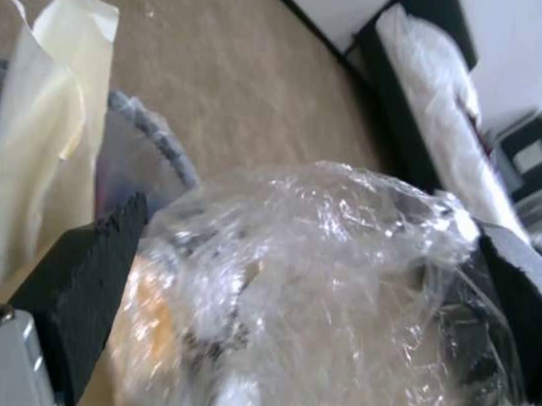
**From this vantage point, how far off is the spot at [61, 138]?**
19.8 centimetres or so.

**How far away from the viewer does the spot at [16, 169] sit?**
The spot at [16, 169] sits about 18.6 centimetres away.

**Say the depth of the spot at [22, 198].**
Approximately 19.6 centimetres.

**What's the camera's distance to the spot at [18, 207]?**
19.7 centimetres from the camera.

